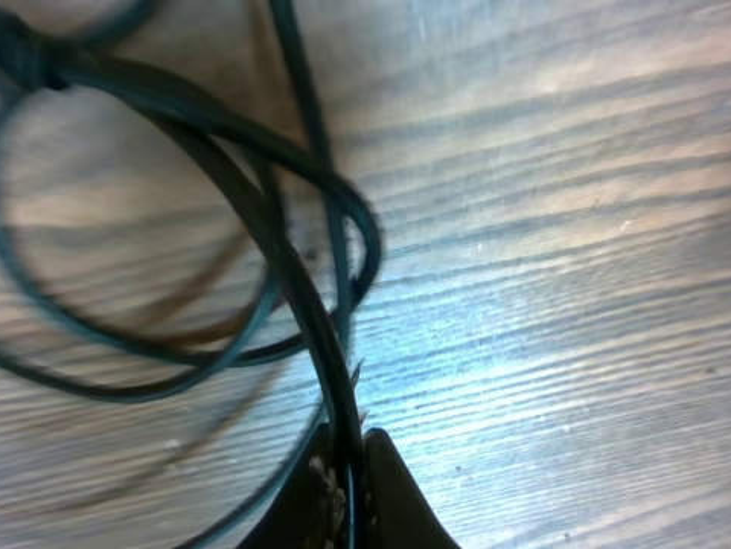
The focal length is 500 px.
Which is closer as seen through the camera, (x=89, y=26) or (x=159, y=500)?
(x=89, y=26)

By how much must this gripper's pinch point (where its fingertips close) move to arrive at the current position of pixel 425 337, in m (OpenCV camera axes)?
(0.020, -0.015, 0.052)

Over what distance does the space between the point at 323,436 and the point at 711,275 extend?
0.424ft

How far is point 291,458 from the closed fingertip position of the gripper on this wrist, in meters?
0.077

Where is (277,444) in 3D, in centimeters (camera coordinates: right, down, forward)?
(-2.9, 5.5, 16.0)

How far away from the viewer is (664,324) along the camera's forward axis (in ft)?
0.502

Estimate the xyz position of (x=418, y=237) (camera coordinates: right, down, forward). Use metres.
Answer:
(0.014, -0.010, 0.134)

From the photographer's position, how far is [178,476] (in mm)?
163

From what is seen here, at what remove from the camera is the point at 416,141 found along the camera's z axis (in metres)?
0.123

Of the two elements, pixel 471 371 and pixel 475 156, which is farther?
pixel 471 371

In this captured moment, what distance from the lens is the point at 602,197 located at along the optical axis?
133mm

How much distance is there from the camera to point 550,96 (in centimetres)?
12.1

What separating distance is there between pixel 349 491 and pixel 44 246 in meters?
0.102

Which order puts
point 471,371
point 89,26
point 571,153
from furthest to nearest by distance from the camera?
point 471,371 > point 571,153 > point 89,26

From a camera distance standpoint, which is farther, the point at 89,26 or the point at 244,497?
the point at 244,497

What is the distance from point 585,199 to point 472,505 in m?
0.117

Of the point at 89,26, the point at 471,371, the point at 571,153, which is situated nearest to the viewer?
the point at 89,26

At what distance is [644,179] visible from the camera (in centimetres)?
13.2

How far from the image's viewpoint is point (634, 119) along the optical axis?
0.410 feet

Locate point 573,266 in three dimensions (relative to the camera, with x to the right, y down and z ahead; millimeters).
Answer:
(59, -2, 141)

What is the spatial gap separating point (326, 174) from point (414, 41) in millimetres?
37

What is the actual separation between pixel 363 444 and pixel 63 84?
0.101 m

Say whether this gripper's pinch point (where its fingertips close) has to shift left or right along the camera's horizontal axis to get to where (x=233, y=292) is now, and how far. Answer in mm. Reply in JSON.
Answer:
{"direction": "left", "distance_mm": 34}

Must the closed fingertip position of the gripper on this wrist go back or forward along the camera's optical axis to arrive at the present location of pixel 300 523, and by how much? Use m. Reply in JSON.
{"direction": "back", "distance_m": 0.037}

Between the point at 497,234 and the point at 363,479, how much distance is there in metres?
0.079

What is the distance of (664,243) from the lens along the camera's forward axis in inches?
5.54

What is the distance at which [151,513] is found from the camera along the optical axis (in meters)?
0.169
